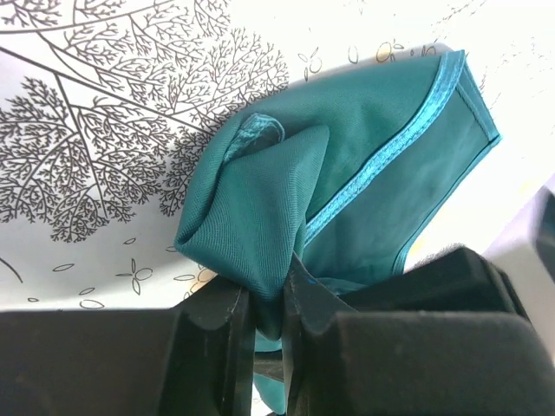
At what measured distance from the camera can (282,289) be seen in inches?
4.11

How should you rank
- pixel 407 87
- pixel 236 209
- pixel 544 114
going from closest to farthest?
pixel 236 209
pixel 407 87
pixel 544 114

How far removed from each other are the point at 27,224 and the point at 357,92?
0.118m

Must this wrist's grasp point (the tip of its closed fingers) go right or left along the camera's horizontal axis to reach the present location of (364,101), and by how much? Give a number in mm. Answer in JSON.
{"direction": "right", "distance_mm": 38}

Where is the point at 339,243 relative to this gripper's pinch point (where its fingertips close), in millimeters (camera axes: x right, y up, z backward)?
(43, -2, -59)

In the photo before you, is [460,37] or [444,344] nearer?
[444,344]

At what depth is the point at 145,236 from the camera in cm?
12.0

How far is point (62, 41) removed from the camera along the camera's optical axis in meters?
0.073

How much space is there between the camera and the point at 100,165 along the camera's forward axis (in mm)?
95

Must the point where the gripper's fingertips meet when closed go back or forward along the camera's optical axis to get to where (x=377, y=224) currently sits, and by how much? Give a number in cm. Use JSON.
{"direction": "forward", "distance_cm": 6.7}

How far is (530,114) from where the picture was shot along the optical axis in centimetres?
28.3

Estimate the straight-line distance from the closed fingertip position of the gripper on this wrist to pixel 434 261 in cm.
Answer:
9.3

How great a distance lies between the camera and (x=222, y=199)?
11.1cm

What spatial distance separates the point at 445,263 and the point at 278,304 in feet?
0.351

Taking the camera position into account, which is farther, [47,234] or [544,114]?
[544,114]

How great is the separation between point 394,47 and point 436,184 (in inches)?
4.56

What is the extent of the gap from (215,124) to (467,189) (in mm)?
279

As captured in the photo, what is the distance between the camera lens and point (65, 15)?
7.1cm

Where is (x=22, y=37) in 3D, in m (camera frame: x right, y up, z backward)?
(-0.051, 0.036, -0.069)

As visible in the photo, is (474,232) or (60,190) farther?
(474,232)

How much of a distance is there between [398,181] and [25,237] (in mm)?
179

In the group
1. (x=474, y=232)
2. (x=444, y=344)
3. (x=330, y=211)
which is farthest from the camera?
(x=474, y=232)

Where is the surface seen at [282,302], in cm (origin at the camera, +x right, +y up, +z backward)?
(0.4, -2.8, -10.4)

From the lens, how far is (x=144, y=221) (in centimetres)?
11.6

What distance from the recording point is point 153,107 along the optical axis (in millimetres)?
94

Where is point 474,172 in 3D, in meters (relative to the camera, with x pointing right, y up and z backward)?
(0.176, 0.033, -0.290)

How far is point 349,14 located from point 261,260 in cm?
8.7
